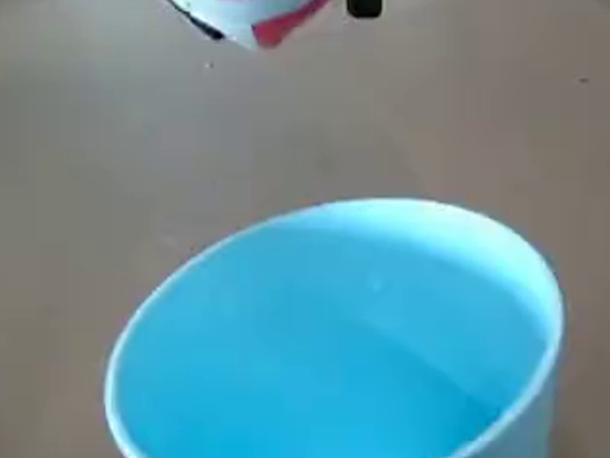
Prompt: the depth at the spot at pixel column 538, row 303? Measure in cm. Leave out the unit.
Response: 12.5

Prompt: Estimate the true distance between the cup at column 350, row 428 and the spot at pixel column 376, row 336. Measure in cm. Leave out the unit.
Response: 2.5

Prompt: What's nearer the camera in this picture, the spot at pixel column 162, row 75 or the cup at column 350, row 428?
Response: cup at column 350, row 428

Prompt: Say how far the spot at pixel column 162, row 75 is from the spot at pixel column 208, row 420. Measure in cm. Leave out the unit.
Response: 40.8

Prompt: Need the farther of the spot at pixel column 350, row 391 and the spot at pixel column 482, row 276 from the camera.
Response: spot at pixel column 350, row 391

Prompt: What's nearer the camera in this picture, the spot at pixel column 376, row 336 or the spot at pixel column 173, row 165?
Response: spot at pixel column 376, row 336

